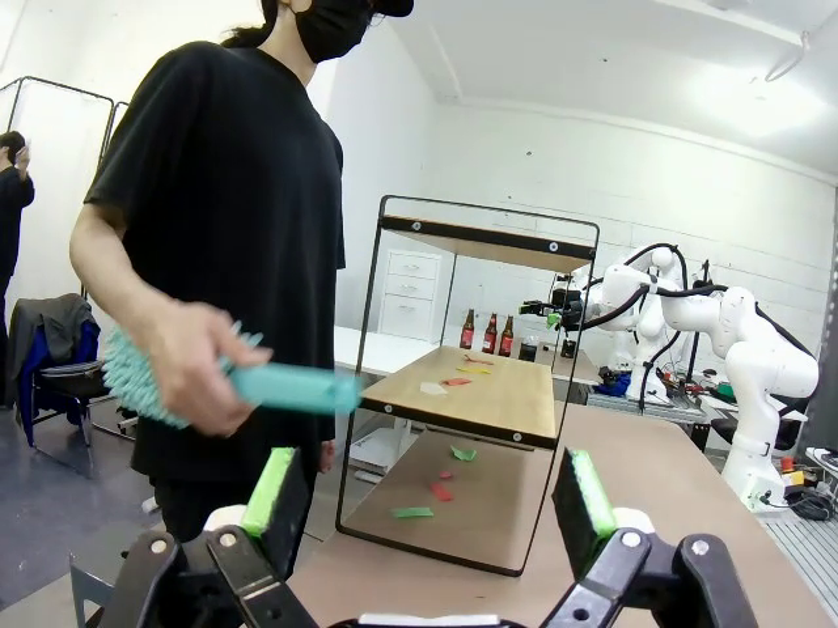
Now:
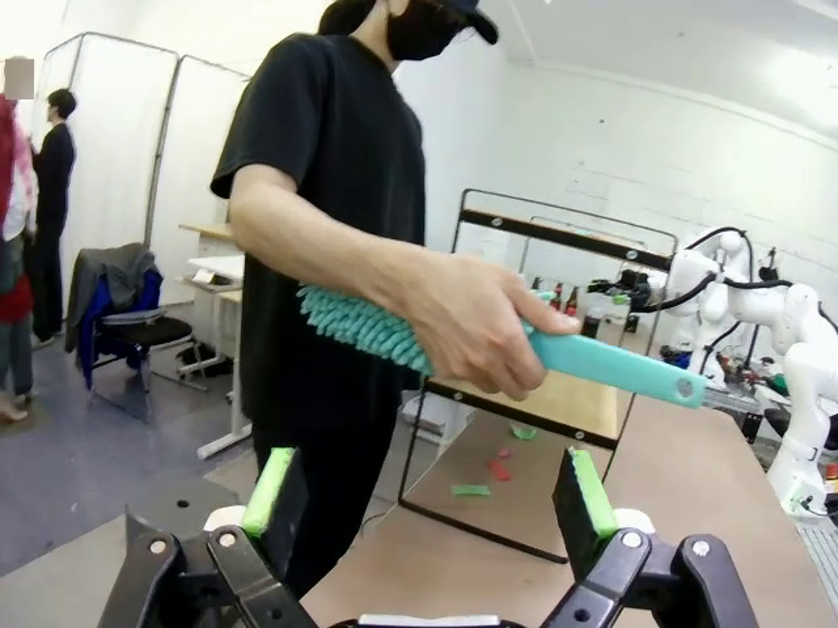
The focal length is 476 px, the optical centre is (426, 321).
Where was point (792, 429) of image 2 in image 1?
[742, 428]
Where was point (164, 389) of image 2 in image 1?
[105, 443]
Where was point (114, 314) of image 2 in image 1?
[53, 367]
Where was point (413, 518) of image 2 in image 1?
[355, 543]
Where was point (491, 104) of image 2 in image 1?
[419, 143]
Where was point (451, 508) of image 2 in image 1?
[394, 530]
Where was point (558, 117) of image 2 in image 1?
[485, 152]
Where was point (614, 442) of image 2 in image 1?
[554, 442]
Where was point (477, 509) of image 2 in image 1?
[421, 530]
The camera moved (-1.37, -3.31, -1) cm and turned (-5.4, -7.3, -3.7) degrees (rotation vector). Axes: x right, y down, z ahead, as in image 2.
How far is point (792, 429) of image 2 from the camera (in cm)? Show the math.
In image 1: (742, 428)
Lens distortion: too large to triangulate
Estimated depth ≈ 88.0 cm
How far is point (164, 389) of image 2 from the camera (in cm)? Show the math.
In image 1: (105, 443)
Lens distortion: too large to triangulate
Estimated depth ≈ 226.0 cm
